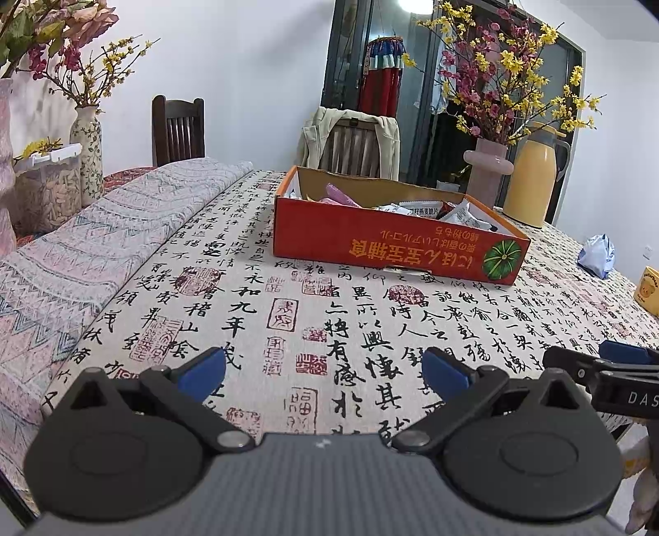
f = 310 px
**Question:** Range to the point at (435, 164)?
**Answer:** 323.0 centimetres

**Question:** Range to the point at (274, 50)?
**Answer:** 158.1 centimetres

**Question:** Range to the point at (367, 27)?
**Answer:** 157.4 centimetres

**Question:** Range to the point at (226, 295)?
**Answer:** 26.9 centimetres

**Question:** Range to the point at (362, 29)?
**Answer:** 159.3 centimetres

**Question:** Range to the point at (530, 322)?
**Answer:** 28.9 centimetres

